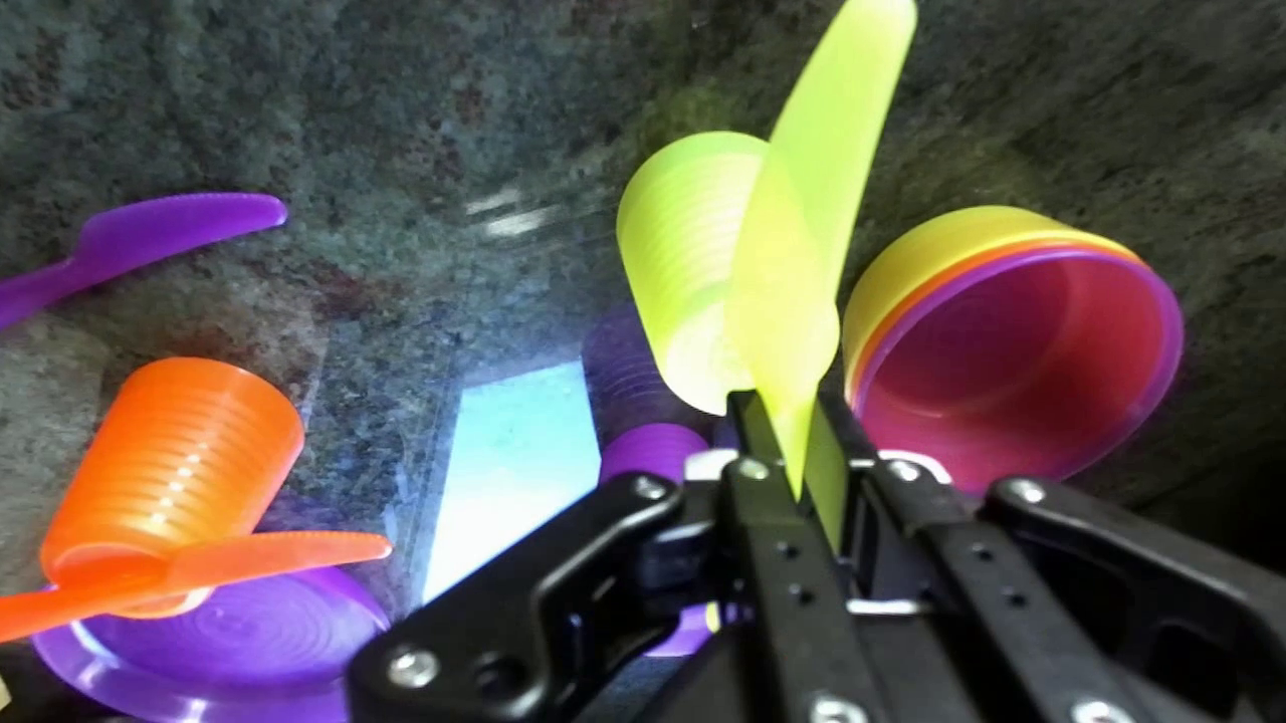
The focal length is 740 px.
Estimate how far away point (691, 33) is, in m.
0.246
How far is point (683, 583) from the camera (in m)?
0.123
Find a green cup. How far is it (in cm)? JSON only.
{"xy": [683, 241], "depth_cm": 22.9}
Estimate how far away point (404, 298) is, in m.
0.302
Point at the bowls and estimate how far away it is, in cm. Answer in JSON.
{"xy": [1015, 342], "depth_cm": 32.0}
